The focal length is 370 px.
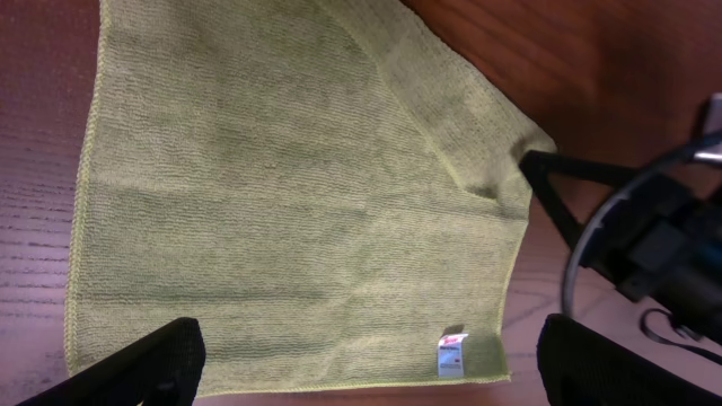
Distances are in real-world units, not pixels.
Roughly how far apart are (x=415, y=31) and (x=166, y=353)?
0.732ft

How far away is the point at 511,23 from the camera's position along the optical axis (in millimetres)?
263

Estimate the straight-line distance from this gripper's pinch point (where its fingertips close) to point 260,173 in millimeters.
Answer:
141

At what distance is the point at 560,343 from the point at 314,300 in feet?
0.608

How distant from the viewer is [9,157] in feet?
0.537

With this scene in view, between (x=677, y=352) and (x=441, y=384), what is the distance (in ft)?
1.393

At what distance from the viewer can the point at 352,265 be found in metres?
0.253

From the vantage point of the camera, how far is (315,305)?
24.7 cm

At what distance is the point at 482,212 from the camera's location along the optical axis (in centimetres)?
29.2

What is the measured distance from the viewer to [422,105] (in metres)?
0.247

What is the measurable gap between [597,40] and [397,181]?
0.714ft

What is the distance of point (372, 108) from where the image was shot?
23.3 centimetres

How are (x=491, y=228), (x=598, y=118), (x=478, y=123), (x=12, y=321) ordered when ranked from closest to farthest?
1. (x=12, y=321)
2. (x=478, y=123)
3. (x=491, y=228)
4. (x=598, y=118)

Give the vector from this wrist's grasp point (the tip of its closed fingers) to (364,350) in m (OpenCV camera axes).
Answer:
(0.001, 0.076, 0.180)

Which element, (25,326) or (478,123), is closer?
(25,326)

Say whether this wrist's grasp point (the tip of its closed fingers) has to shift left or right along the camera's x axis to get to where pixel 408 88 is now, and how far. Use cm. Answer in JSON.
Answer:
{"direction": "right", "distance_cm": 3.0}

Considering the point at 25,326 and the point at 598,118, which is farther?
the point at 598,118

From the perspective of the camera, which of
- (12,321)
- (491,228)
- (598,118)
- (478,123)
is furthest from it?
(598,118)

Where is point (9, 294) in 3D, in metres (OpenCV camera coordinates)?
(-0.171, 0.044, 0.175)

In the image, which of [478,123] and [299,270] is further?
[478,123]

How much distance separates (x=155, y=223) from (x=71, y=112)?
6.4 centimetres

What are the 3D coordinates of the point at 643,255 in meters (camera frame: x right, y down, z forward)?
(0.152, 0.028, 0.197)

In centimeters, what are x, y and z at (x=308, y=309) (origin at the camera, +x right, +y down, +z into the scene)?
(-3.7, 7.1, 24.6)

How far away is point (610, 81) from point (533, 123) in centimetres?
10.2

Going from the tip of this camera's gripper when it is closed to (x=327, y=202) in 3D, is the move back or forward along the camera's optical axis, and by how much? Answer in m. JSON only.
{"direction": "forward", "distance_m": 0.139}

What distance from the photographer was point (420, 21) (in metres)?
0.232

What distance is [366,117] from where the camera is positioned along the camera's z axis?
0.763ft
